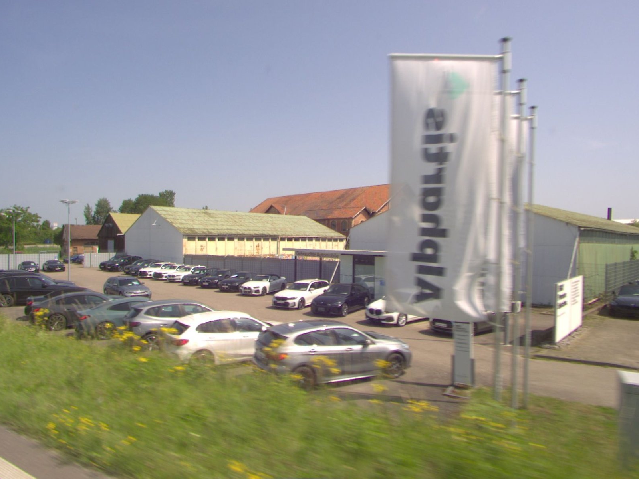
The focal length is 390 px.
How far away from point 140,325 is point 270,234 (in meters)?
42.4

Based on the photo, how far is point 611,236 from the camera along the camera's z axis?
2879 centimetres

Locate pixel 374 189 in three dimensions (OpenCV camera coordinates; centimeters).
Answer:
(1103, -959, 7964)

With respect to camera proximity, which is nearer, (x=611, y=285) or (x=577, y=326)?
(x=577, y=326)

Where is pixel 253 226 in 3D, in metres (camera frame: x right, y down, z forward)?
(-9.61, -1.85, 56.46)

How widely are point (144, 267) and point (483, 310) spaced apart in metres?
41.6

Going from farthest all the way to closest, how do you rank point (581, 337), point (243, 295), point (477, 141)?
1. point (243, 295)
2. point (581, 337)
3. point (477, 141)

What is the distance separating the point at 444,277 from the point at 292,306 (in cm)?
1672

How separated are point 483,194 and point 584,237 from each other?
2263 centimetres

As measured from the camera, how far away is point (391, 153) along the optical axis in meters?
5.56

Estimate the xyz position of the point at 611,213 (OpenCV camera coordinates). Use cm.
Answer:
(4538, -386, 6325)

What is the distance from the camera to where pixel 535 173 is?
8555mm

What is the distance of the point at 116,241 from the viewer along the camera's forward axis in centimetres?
6339

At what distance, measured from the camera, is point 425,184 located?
5.63 meters

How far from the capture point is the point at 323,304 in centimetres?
1974

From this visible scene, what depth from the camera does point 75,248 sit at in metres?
74.6

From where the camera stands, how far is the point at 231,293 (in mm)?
29633

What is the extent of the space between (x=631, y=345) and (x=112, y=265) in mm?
49751

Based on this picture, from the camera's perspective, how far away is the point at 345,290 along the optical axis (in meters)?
23.1

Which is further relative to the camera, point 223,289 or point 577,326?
point 223,289

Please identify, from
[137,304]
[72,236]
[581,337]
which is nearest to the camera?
[137,304]

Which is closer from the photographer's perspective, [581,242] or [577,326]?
[577,326]

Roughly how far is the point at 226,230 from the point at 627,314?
41.9 m
